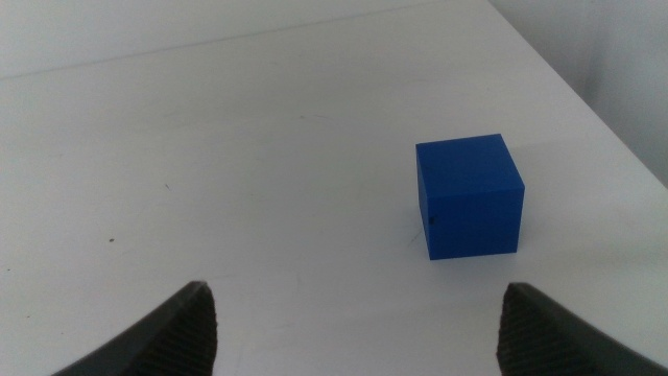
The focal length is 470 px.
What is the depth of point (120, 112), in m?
0.494
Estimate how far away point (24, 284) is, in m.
0.318
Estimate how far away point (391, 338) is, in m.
0.246
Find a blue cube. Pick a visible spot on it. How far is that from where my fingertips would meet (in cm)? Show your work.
Where the fingertips would meet: pixel (360, 313), depth ~ 11.9 cm
Blue cube: pixel (469, 195), depth ~ 24.6 cm
Forward = object depth - fingertip depth = 24.6 - 11.9 = 12.7 cm
Right of the fingertips ~ 6.4 cm
Down from the fingertips ~ -2.7 cm
Distance = sqrt(forward**2 + right**2 + down**2) = sqrt(12.7**2 + 6.4**2 + (-2.7)**2) = 14.5 cm
